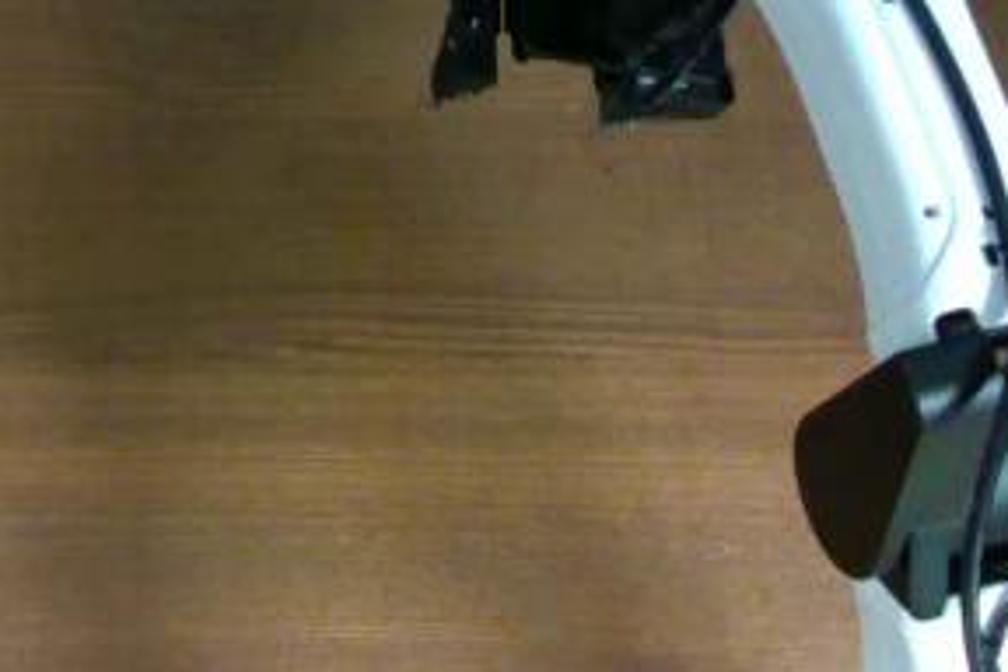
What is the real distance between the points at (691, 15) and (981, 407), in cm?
25.3
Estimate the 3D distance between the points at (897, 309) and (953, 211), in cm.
3.7
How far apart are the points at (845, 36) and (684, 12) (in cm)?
15.2
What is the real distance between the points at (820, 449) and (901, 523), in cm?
5.1
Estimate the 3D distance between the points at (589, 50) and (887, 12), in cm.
19.5
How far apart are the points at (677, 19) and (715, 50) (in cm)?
6.1
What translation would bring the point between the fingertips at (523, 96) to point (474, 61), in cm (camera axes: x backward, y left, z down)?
9.2, 3.7, -0.5
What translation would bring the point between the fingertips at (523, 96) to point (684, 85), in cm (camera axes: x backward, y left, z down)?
8.3, -6.2, 0.5
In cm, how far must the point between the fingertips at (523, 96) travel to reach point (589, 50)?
10.4
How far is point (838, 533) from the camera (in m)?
0.585
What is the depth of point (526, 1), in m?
0.718
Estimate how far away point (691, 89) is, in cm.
74.4
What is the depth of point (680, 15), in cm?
69.2
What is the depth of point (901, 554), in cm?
55.3
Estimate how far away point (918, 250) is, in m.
0.519
